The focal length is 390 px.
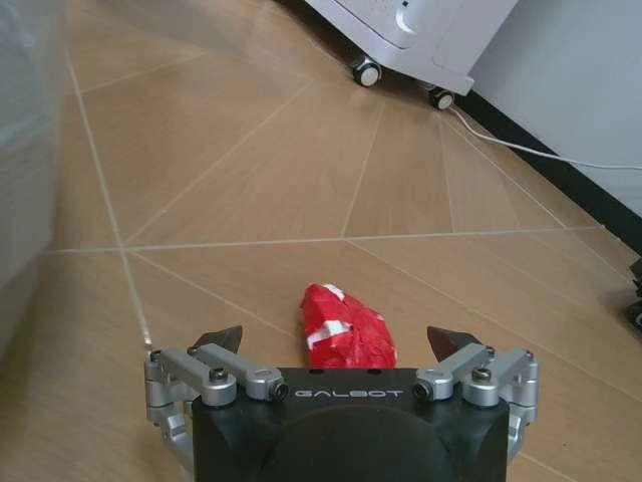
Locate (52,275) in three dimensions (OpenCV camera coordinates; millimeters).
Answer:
(-157, 19, 232)

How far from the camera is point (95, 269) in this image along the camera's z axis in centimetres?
24.9

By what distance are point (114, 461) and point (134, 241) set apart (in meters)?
0.146

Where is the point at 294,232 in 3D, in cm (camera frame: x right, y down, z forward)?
(-2.0, -1.1, 36.9)

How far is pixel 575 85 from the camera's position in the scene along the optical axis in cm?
95.3

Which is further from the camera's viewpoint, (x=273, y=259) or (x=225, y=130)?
(x=225, y=130)

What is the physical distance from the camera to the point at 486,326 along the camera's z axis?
394 millimetres

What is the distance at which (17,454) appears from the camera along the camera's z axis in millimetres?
168

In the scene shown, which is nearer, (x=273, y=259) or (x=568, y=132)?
(x=273, y=259)

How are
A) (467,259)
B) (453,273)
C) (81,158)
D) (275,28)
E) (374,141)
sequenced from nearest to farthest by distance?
1. (81,158)
2. (453,273)
3. (467,259)
4. (374,141)
5. (275,28)

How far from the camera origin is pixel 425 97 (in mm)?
1058

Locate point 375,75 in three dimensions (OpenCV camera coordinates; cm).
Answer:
(12.9, -36.0, 83.7)

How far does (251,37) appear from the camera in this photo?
75.2cm

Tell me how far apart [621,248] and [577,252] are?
25.1 centimetres

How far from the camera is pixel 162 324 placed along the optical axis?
240 millimetres

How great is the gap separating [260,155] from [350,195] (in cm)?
11.6

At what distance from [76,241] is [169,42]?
1.388 feet

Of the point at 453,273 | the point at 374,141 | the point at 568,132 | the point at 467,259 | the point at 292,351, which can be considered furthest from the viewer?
the point at 568,132

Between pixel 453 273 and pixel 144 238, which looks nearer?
pixel 144 238

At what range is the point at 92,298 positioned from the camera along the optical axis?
0.766ft

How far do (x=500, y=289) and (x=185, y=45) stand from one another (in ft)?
1.819

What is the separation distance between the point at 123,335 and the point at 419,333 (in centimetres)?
23.3

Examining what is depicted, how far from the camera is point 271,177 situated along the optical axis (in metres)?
0.421
